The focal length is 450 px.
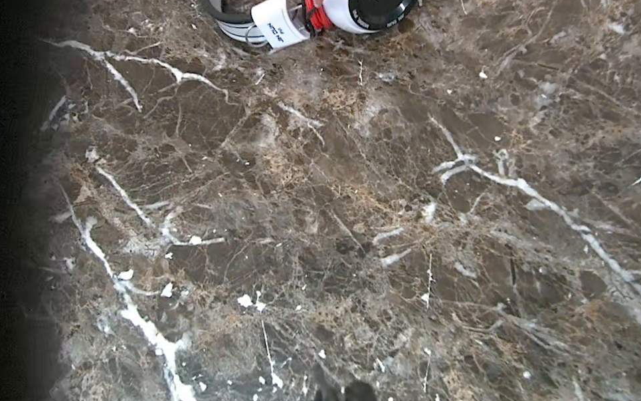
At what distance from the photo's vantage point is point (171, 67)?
431 mm

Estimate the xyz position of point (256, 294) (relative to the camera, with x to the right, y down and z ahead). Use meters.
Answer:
(-0.045, 0.062, 0.336)

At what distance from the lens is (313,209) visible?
0.349m

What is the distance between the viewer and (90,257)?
0.378 metres

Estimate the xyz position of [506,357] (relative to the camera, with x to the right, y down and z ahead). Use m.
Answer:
(0.118, 0.091, 0.286)

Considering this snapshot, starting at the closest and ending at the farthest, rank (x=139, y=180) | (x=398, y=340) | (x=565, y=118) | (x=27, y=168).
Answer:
1. (x=398, y=340)
2. (x=565, y=118)
3. (x=139, y=180)
4. (x=27, y=168)

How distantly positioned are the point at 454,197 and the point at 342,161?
0.091m

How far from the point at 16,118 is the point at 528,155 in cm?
47.2

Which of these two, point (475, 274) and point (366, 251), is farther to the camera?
point (366, 251)

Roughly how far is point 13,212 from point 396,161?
0.336 meters

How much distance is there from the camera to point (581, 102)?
32.9cm

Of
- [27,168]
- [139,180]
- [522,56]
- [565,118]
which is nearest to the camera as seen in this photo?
[565,118]

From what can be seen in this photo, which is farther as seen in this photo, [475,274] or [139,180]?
[139,180]

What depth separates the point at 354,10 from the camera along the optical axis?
342 mm

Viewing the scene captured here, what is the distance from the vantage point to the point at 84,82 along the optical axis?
449 millimetres

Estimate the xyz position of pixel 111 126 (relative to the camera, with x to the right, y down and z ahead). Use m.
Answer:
(-0.191, -0.067, 0.421)

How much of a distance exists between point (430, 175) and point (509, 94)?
9.2 cm

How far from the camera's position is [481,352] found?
0.950 feet

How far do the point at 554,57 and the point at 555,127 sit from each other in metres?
0.062

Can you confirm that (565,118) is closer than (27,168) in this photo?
Yes

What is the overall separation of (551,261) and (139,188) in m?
0.326

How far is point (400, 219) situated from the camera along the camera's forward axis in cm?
33.0

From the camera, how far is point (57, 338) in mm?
360
